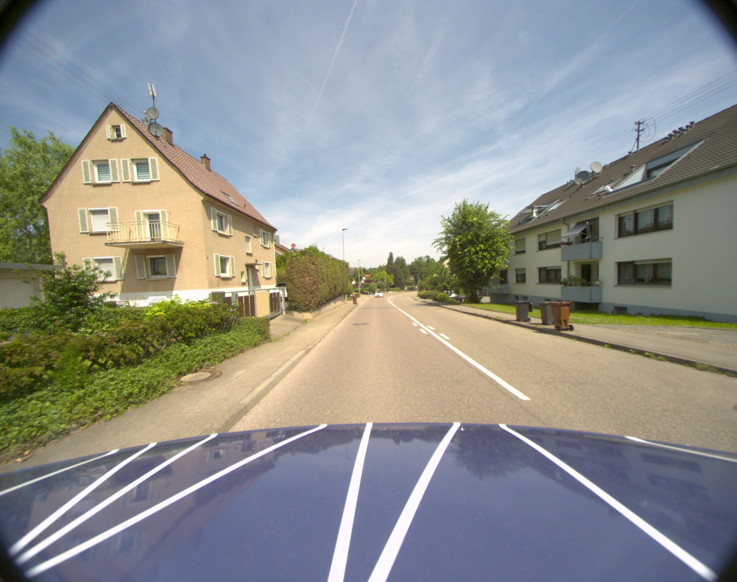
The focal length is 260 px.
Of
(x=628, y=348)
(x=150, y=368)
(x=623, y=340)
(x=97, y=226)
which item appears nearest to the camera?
(x=150, y=368)

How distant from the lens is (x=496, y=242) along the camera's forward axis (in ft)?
68.4

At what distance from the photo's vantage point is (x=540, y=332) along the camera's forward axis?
953 cm

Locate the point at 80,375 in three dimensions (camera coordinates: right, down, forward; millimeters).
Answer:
(-3658, 1030, 3274)

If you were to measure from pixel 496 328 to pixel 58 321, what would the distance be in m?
14.5

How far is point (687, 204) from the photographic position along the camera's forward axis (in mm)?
11220

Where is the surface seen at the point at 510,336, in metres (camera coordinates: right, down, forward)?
(5.12, 1.55, 9.41)

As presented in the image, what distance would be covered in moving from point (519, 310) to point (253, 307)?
11.1m

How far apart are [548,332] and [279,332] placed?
10.2 m

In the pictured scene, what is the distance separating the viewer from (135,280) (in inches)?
580

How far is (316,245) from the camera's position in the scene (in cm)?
1417

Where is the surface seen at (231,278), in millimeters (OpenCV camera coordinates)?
(-9106, -977, 17063)

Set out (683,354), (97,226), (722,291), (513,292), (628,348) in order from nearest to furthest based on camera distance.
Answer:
(683,354)
(628,348)
(722,291)
(97,226)
(513,292)

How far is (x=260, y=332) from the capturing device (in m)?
7.45

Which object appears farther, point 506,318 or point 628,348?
point 506,318

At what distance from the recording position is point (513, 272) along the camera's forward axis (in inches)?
969

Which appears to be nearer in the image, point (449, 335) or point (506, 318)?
point (449, 335)

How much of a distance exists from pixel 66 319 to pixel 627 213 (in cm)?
2331

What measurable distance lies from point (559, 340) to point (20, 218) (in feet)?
111

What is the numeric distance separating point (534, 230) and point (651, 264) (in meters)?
8.65

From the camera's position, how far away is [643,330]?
925 centimetres

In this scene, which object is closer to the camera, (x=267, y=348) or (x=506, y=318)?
(x=267, y=348)

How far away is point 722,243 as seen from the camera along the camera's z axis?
1018 cm
